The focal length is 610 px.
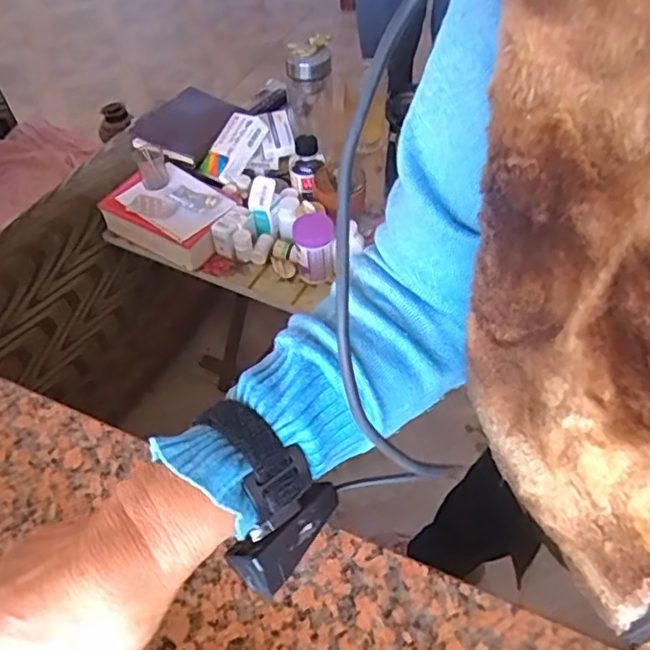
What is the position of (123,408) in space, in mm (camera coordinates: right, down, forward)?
(-460, 192, 1369)

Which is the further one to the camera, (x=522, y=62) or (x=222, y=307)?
(x=222, y=307)

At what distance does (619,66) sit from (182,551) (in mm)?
256

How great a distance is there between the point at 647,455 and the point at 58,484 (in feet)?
1.35

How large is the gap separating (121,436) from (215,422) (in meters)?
0.21

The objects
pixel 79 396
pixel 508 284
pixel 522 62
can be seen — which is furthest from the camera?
pixel 79 396

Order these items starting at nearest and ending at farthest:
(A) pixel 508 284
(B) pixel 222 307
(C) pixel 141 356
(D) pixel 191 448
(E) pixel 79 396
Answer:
(A) pixel 508 284, (D) pixel 191 448, (E) pixel 79 396, (C) pixel 141 356, (B) pixel 222 307

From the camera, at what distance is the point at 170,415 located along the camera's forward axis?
4.570ft

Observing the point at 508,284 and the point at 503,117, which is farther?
the point at 508,284

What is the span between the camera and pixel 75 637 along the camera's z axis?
0.844 ft

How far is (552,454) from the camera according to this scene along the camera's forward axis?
27.7 centimetres

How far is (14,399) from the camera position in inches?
20.31

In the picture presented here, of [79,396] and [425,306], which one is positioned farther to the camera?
[79,396]

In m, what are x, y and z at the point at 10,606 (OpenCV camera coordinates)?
(-0.139, 0.124, 0.258)

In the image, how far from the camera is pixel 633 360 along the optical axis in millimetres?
210

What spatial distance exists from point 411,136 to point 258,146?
842 mm

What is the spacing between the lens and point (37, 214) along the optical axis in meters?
1.05

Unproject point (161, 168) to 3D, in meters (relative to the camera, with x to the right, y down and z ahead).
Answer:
(-0.286, -0.272, 1.071)

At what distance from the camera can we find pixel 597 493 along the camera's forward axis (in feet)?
0.87

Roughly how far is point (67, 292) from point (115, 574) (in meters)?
0.90

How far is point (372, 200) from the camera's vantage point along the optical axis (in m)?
1.10

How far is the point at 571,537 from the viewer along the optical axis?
1.004ft

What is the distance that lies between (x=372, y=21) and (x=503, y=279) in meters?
1.37
